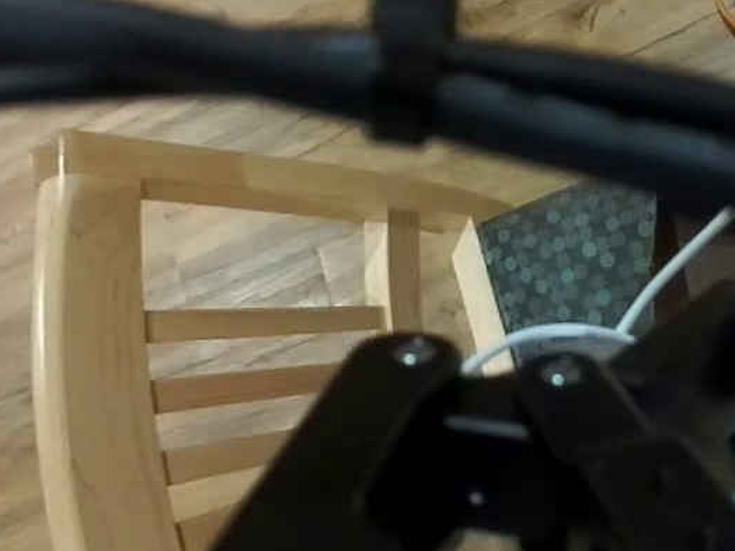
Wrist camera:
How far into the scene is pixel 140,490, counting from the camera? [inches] 26.4 in
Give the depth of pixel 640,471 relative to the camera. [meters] 0.097 m
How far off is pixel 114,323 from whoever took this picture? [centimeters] 68.6 cm
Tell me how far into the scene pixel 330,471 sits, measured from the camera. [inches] 4.3 in
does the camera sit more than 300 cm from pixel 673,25 No
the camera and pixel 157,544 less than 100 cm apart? Yes
